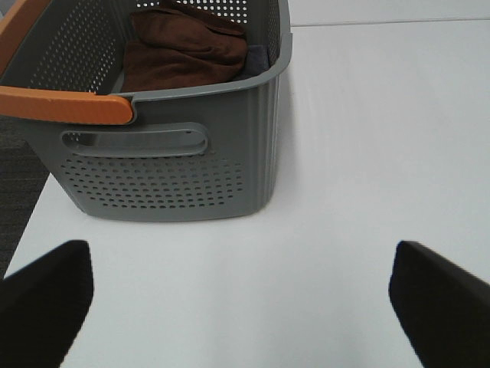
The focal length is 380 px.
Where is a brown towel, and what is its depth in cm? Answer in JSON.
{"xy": [183, 50], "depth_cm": 51.8}
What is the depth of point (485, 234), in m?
0.383
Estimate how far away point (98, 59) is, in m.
0.504
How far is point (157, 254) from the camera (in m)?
0.391
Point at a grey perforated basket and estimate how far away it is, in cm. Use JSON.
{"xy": [168, 160], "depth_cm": 32.1}
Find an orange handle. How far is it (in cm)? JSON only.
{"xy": [65, 103], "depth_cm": 26.1}
